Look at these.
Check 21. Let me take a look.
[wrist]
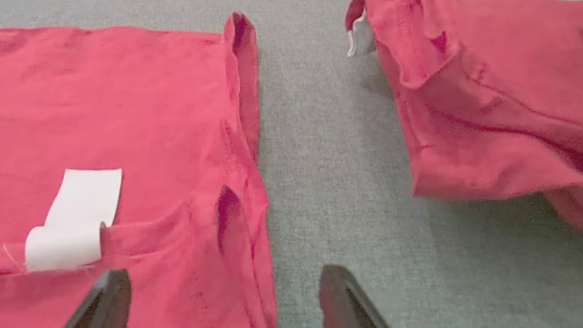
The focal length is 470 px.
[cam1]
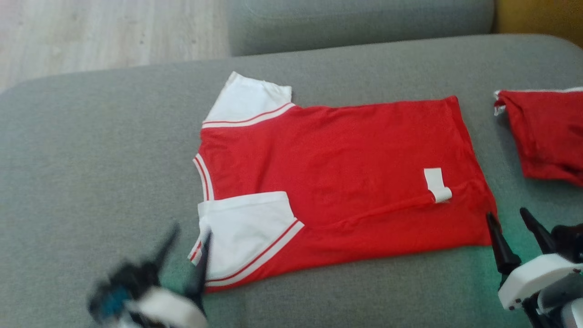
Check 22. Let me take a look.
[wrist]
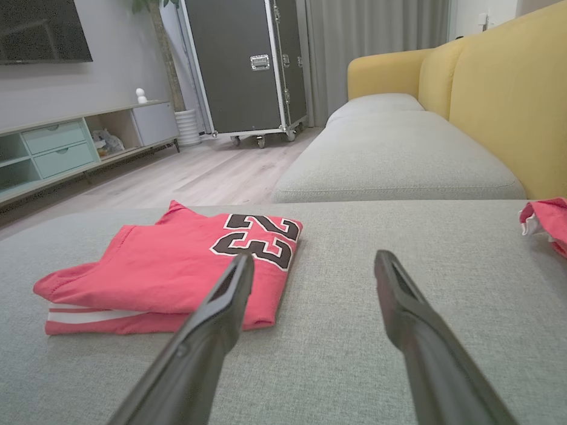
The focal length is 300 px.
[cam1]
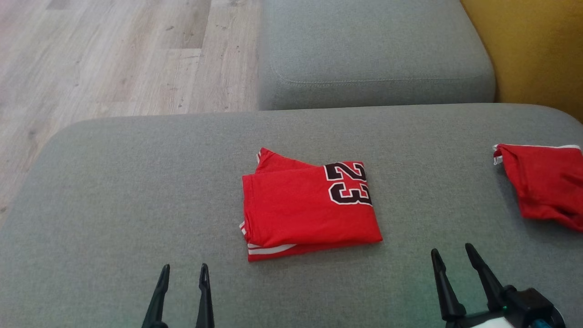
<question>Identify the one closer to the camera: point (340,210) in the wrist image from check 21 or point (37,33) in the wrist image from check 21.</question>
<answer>point (340,210) in the wrist image from check 21</answer>
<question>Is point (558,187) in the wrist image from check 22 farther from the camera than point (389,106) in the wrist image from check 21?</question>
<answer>yes</answer>
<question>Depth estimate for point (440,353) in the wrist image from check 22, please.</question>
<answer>0.06 metres</answer>
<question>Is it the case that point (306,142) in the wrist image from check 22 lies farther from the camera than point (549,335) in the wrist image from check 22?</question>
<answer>yes</answer>
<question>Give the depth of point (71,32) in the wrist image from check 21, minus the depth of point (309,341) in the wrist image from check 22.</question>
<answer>0.06 metres</answer>
